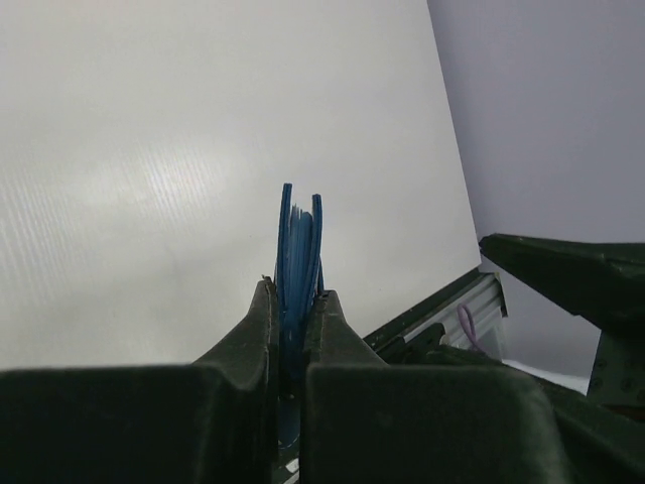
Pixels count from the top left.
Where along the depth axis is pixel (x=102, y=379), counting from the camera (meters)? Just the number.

0.033

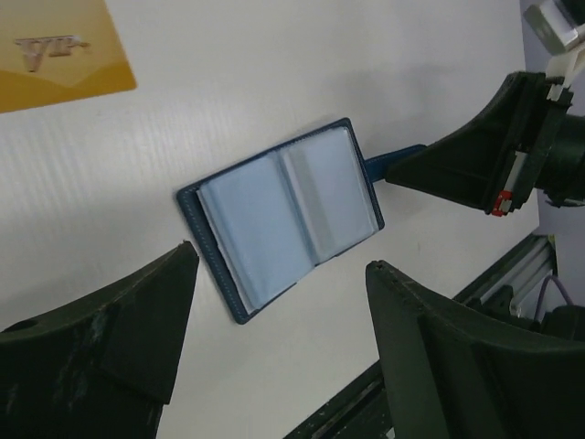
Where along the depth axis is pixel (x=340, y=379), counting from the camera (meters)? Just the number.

0.322

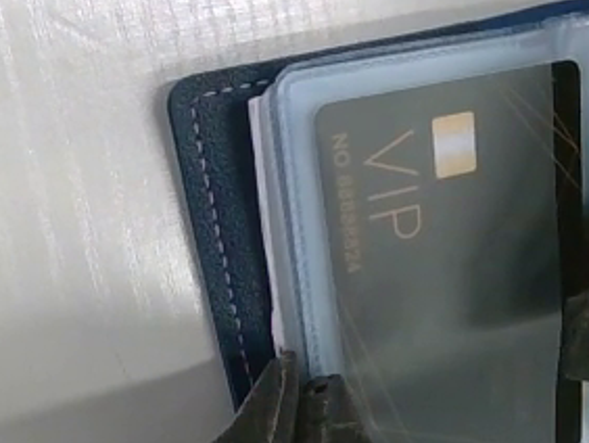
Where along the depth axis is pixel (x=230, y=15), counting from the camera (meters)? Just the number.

0.139

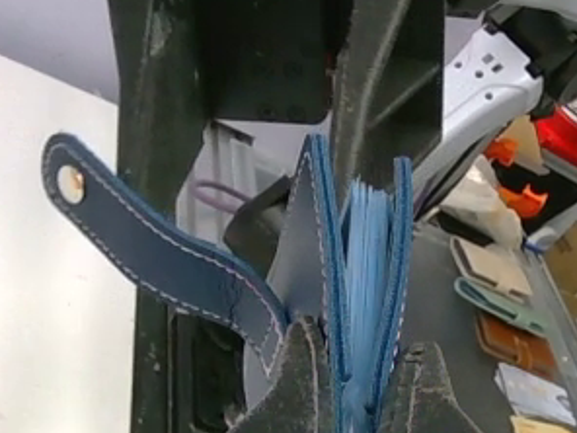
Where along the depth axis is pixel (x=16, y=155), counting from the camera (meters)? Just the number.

0.673

